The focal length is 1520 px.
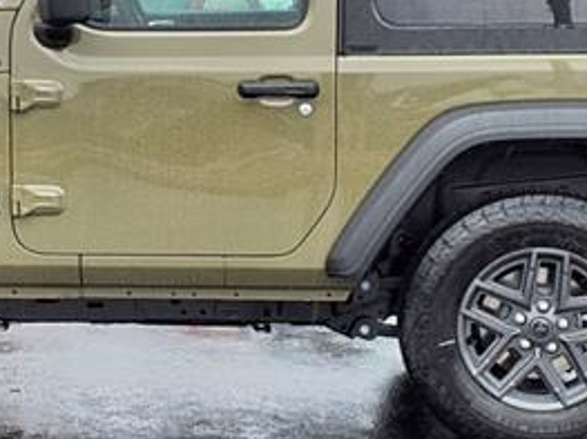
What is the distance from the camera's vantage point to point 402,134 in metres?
4.78

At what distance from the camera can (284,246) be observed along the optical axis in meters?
4.84

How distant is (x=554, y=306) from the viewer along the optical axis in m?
4.95

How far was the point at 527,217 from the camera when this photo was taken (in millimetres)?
4882

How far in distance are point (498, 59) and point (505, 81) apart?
74 millimetres

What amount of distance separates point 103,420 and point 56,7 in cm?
150

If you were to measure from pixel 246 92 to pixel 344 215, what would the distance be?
496mm

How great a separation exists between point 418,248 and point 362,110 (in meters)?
0.57

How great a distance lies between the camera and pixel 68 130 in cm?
478

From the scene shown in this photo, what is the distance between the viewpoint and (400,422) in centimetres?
535

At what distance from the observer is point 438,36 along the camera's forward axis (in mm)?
4807

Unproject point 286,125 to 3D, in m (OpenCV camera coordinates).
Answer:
(-0.02, -0.29, 4.78)

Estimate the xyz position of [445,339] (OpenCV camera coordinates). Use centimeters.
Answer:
(48, 38, 491)

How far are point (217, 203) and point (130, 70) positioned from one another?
1.66 feet

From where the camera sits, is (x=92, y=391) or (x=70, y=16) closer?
(x=70, y=16)

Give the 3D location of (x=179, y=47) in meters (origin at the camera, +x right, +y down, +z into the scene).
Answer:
(-0.36, -0.54, 4.78)

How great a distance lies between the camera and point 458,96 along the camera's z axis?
4.78 m

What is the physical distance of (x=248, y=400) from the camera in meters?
5.55

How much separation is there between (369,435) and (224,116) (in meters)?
1.22
